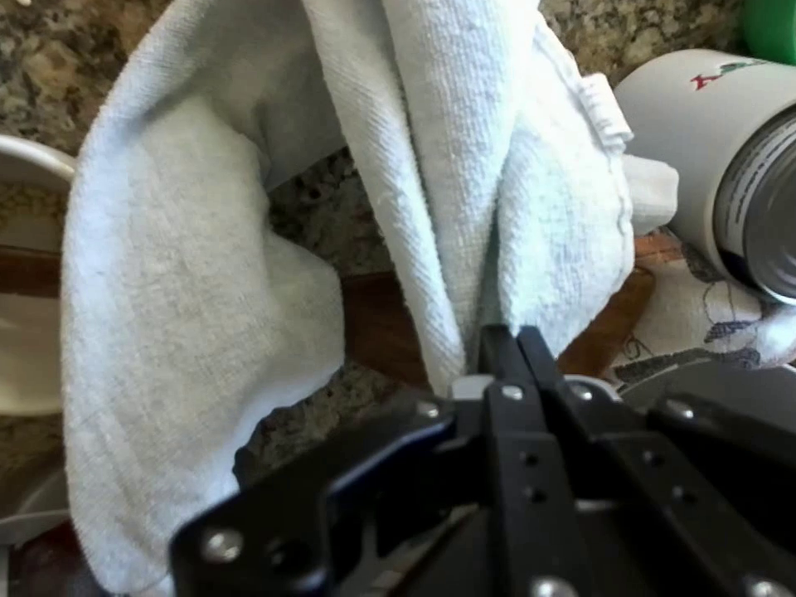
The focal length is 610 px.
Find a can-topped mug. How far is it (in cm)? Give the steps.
Location: (680, 124)
Edges: (745, 284), (788, 65)
Size in the image = √((788 − 745)² + (284 − 65)²) = 223 px
Real size ≈ 8.8 cm
Depth = focal length × real size / size in the image = 610 × 8.8 / 223 = 24.1 cm
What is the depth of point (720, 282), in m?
0.239
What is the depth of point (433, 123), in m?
0.150
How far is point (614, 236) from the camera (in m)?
0.163
